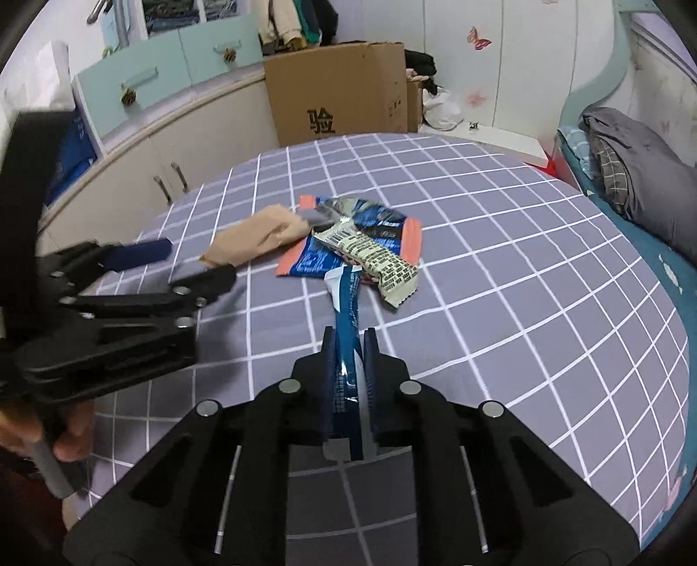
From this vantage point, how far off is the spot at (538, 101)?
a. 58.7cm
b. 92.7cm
b
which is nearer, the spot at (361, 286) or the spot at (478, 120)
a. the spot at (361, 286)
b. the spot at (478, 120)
a
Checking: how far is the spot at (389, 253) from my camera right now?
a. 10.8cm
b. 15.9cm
b
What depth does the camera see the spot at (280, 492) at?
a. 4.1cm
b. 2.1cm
a
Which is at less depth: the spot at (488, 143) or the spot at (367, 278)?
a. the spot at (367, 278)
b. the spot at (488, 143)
a
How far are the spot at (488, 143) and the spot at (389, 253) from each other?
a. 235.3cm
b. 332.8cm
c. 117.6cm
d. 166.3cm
c
